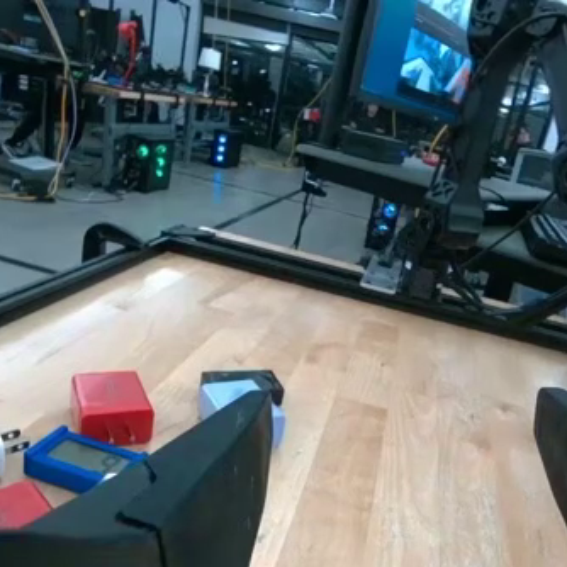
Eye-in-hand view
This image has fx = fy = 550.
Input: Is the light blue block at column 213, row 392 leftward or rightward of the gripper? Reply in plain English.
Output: Should be left.
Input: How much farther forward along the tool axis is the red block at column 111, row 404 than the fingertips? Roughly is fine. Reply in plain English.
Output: Roughly 225 millimeters ahead of the tips.
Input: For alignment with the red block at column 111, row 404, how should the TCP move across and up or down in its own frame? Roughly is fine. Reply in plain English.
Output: The alignment correction needed for the red block at column 111, row 404 in the gripper's frame is 171 millimeters to the left and 128 millimeters down.
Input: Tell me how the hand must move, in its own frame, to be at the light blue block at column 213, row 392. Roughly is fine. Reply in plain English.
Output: Shift 113 millimeters to the left, 140 millimeters down and 266 millimeters forward.
